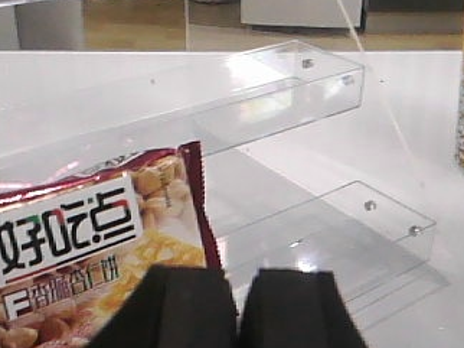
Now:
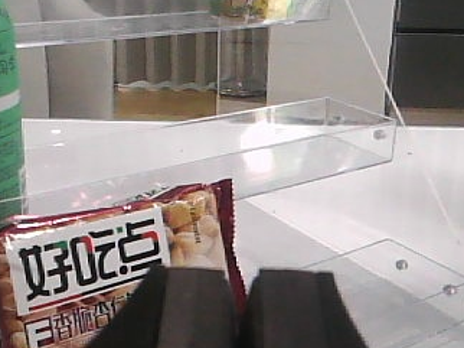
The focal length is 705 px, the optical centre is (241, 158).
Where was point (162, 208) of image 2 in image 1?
[131, 176]
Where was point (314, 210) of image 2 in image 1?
[286, 145]
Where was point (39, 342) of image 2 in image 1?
[18, 312]
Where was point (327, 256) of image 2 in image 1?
[303, 198]
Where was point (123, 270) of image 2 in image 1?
[96, 239]
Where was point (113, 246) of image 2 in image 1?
[84, 216]
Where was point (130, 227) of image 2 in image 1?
[100, 197]
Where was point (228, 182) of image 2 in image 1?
[196, 145]
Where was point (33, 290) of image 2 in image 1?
[9, 264]
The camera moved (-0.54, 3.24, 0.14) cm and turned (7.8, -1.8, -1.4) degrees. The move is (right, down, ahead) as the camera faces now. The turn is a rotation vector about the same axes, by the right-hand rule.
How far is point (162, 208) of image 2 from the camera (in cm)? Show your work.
In image 1: (131, 176)
Lens distortion: small
Corrected for the turn = (131, 176) rotated by (-7.8, 1.8, 1.4) degrees = (151, 270)
Shift in y = 270 - 208 = 62 px
Pixels from centre = 270 - 158 = 112 px
Depth = (focal length · move down - pixels from centre · move ahead) / shift = (705 · 3.24 - 112 · 0.14) / 62 = (2284.2 - 15.68) / 62 = 2268.52 / 62 = 36.6 cm
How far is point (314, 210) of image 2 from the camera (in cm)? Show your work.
In image 1: (286, 145)
Lens distortion: small
Corrected for the turn = (286, 145) rotated by (-7.8, 1.8, 1.4) degrees = (308, 243)
Shift in y = 243 - 210 = 33 px
Pixels from centre = 243 - 158 = 85 px
Depth = (focal length · move down - pixels from centre · move ahead) / shift = (705 · 3.24 - 85 · 0.14) / 33 = (2284.2 - 11.9) / 33 = 2272.3 / 33 = 68.9 cm
